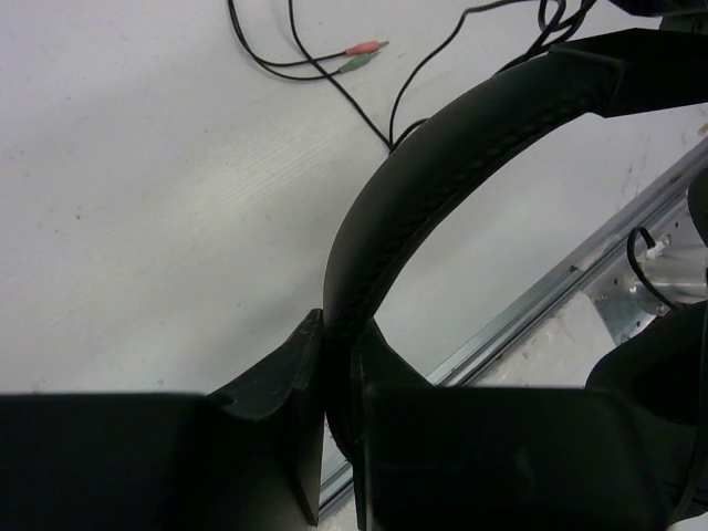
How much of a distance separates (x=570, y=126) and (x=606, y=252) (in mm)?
148

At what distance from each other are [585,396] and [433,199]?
63mm

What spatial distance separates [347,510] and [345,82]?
38.9 centimetres

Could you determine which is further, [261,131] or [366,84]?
[366,84]

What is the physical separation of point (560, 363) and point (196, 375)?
370 millimetres

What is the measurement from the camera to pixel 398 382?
0.08 m

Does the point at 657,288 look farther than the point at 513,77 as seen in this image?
Yes

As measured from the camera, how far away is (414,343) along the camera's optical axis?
416mm

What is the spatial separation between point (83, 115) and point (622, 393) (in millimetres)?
385

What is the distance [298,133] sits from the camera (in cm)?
37.8

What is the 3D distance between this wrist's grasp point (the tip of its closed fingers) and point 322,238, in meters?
0.24

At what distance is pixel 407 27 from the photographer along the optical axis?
1.353 feet

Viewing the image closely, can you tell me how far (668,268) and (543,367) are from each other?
17.9 cm

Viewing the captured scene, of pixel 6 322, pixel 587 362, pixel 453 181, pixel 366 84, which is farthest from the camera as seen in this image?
pixel 587 362

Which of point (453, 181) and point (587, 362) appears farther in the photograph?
point (587, 362)

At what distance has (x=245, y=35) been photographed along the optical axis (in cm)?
36.3

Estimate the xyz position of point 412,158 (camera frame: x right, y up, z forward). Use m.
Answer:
(0.012, 0.025, 0.096)

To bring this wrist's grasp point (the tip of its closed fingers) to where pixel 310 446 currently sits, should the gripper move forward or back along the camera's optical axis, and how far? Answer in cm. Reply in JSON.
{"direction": "back", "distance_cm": 5.6}

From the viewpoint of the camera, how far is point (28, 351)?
31.2 centimetres

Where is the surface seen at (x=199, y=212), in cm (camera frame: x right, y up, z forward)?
(-12.8, 4.8, 35.1)

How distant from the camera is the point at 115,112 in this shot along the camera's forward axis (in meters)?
0.33

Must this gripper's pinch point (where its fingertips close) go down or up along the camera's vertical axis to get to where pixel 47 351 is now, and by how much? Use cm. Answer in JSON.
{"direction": "down", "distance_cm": 4.3}

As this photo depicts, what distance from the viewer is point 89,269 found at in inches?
12.81

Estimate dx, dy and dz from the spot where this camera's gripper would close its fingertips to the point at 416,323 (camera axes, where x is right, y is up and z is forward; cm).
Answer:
(6.3, -3.4, 26.7)

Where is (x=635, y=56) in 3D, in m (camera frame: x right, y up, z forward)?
(0.053, 0.041, 0.082)

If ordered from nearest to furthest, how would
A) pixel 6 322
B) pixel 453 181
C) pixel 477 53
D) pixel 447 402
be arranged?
pixel 447 402, pixel 453 181, pixel 6 322, pixel 477 53

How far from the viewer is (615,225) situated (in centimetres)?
49.9
